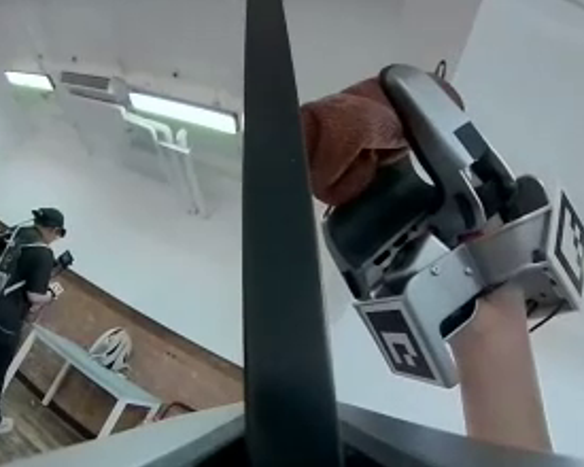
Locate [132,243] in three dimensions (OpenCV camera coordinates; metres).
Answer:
(-2.092, 0.113, 3.973)

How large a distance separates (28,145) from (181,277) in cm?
420.5

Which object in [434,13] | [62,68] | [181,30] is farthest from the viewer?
[62,68]

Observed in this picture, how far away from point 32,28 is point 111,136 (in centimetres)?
212.3

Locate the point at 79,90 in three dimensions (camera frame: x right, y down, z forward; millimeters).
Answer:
(-2315, -1603, 3011)

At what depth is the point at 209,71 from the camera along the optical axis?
3.123 m

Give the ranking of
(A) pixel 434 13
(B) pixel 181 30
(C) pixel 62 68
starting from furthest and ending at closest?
(C) pixel 62 68 → (B) pixel 181 30 → (A) pixel 434 13

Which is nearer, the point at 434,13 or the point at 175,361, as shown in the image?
the point at 434,13

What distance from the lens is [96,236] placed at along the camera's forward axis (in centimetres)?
399.5

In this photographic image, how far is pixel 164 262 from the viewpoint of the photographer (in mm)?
3870

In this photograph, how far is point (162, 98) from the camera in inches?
109.89

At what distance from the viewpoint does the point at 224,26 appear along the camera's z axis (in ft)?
8.664

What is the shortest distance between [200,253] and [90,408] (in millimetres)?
2229

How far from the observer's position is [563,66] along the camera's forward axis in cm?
176.2

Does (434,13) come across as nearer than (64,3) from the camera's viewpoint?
Yes

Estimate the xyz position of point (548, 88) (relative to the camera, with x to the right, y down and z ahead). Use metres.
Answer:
(1.900, -1.098, 1.929)

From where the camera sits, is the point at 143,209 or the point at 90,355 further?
the point at 143,209

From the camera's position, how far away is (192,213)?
13.859ft

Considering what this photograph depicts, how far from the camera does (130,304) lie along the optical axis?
3557 mm

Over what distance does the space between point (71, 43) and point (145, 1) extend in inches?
68.53

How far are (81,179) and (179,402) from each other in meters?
3.653

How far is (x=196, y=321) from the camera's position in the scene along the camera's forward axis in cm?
351.4

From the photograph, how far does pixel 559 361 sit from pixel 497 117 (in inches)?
121.12
